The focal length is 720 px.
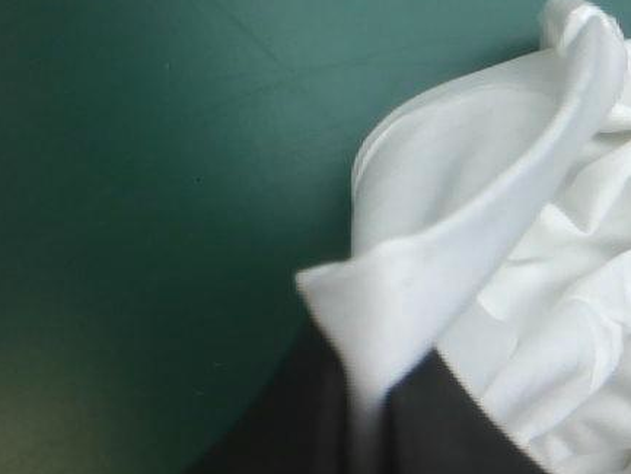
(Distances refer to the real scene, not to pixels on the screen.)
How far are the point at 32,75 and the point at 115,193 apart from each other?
62 mm

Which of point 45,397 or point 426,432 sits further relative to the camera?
point 45,397

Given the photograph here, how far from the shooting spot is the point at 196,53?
0.315m

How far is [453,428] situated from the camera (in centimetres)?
8.1

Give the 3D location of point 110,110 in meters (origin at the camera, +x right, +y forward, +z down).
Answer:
(-0.088, 0.313, -0.055)

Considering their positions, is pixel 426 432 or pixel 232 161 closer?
pixel 426 432

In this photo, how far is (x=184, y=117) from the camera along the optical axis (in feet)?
1.032

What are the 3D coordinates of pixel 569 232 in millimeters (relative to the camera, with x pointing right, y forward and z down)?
(90, 251, -1)

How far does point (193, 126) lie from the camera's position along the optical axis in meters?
0.315

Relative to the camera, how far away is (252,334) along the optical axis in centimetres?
31.6

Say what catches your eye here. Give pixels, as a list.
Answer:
- cloth (484, 226)

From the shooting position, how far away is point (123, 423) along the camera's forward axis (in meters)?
0.315

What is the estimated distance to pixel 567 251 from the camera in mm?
252

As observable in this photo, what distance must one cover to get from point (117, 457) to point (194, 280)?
0.077 metres

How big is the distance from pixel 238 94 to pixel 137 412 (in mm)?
140

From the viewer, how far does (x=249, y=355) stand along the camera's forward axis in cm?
31.6

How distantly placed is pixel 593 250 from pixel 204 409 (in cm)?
17.1
